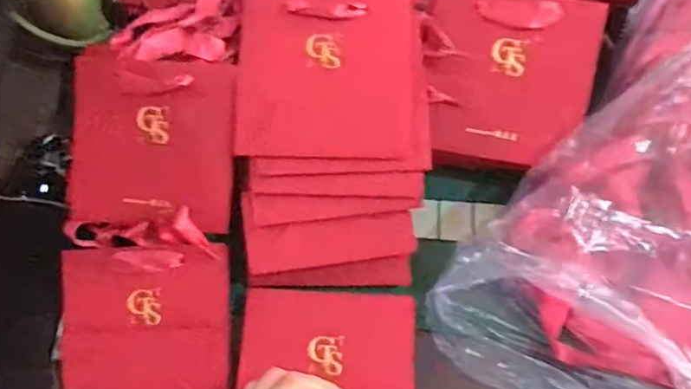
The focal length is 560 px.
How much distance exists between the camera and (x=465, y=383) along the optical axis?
17.98 inches

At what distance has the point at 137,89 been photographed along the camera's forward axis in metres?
0.461

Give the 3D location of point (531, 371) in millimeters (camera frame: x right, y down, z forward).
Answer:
(150, 143, 455)

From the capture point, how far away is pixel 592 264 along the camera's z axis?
1.452 feet

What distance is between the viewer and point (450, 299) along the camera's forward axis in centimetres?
47.0

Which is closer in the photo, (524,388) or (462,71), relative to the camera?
(524,388)

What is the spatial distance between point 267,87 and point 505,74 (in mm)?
204

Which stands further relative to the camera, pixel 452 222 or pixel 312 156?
pixel 452 222

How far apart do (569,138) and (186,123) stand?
31.9 cm

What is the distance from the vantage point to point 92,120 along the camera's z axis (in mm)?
464

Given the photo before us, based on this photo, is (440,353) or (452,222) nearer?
(440,353)

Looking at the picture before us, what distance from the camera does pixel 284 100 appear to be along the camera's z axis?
18.12 inches

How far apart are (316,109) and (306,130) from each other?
0.75 inches

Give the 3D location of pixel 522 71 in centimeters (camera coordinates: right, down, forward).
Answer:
(14.9, -10.4, 49.2)

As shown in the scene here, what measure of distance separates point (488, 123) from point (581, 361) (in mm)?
209

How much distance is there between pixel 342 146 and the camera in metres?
0.461

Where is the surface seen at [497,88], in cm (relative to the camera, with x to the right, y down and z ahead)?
(13.0, -9.1, 49.7)

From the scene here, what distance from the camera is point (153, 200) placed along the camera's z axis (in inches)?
18.40

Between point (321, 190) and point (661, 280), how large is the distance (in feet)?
0.868

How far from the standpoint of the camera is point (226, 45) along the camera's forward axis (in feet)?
1.536

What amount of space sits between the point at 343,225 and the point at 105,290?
0.206 meters
